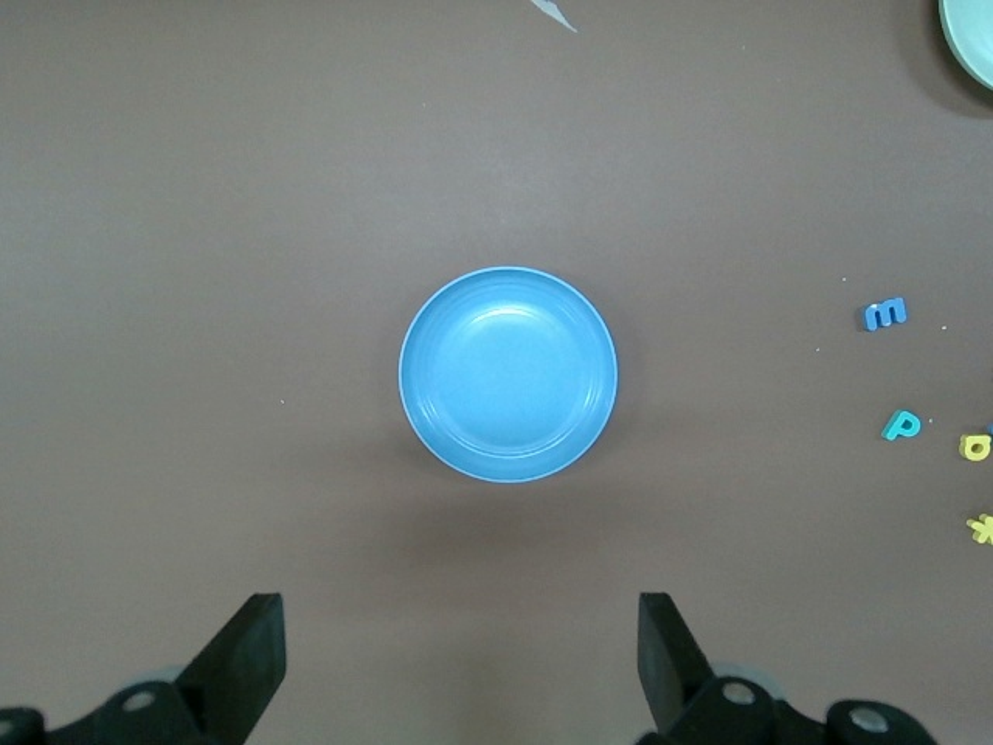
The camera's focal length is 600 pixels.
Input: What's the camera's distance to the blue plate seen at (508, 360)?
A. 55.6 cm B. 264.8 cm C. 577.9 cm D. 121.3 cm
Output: A
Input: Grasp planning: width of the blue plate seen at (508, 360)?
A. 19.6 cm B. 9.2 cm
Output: A
